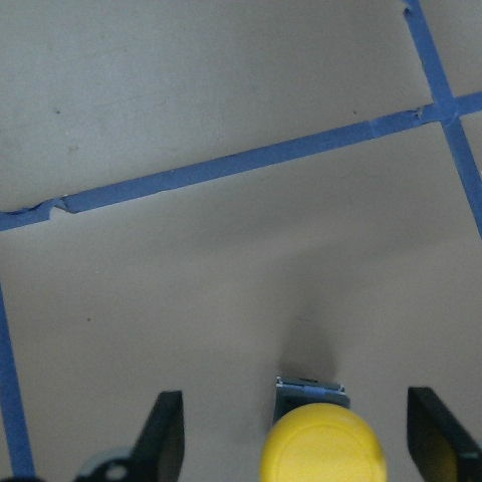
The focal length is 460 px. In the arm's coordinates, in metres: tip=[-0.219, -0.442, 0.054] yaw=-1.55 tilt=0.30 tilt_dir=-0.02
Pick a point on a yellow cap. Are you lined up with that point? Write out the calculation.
Yellow cap: at (320, 442)
Going straight down, the gripper lands at: (294, 412)
Offset right in the image ≈ 0.008 m
Offset up in the image ≈ -0.008 m
Image right, in the arm's axes = (cos(yaw), sin(yaw)) = (cos(-1.55), sin(-1.55)) = (0.021, -1.000)
Image up, in the arm's axes = (-sin(yaw), cos(yaw)) = (1.000, 0.021)
Move = offset right × image right + offset up × image up = 0.008 × (0.021, -1.000) + (-0.008) × (1.000, 0.021) = (-0.008, -0.008) m
New position = tip + move = (-0.219, -0.442) + (-0.008, -0.008) = (-0.227, -0.450) m
Distance to move = √((-0.008)² + (-0.008)²) = 0.011 m
Lined up (within 0.02 m)? 0.011 < 0.02, so yes
